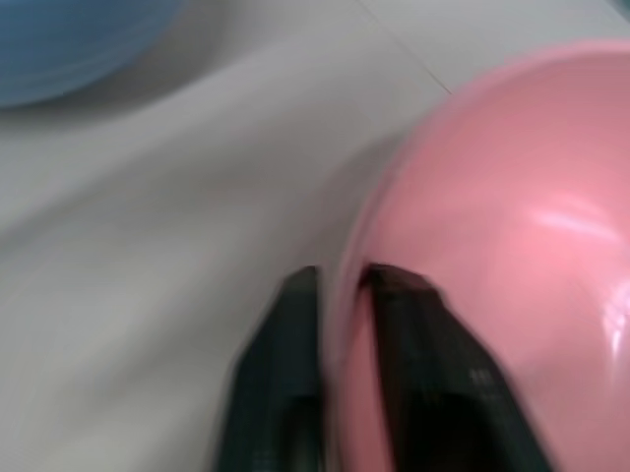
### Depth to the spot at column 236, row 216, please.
119 mm.

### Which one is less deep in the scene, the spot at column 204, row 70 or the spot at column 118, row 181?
The spot at column 118, row 181.

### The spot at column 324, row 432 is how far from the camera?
62 mm.

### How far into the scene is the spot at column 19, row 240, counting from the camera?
100 mm.

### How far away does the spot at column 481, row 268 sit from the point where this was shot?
119 mm.

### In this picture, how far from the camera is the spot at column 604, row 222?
130 mm.

